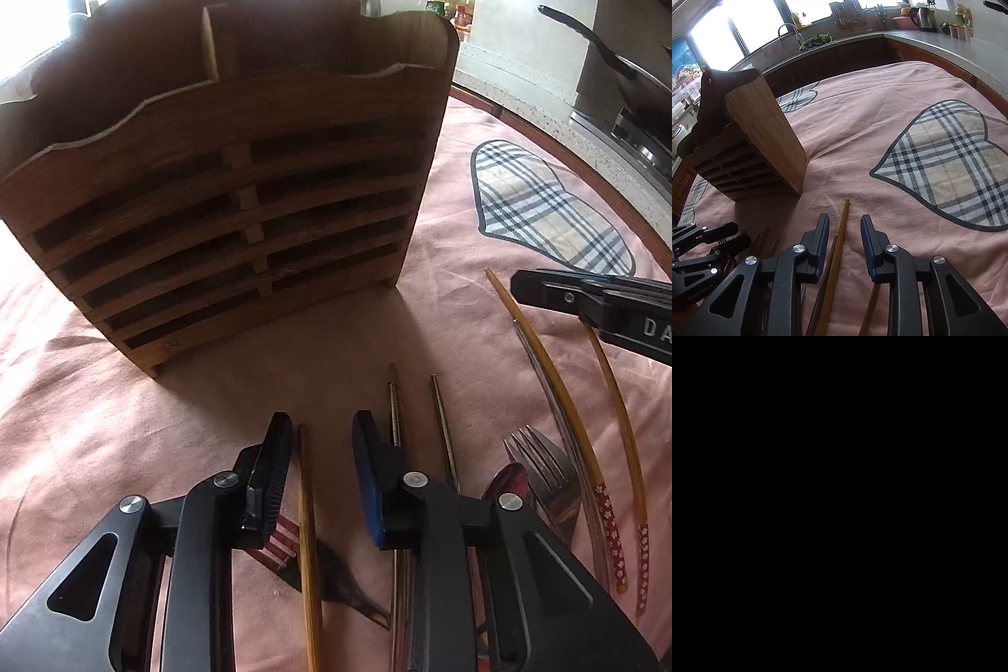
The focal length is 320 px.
The range from the camera to the spoon at (507, 481) is 10.4 centimetres.
The depth of the slatted wooden utensil holder at (220, 196) is 8.5 centimetres.
Depth-wise, of the point at (581, 242) and the wooden chopstick at (309, 542), the nearer is the wooden chopstick at (309, 542).
The fork at (545, 475) appears at a camera distance of 11.6 centimetres.
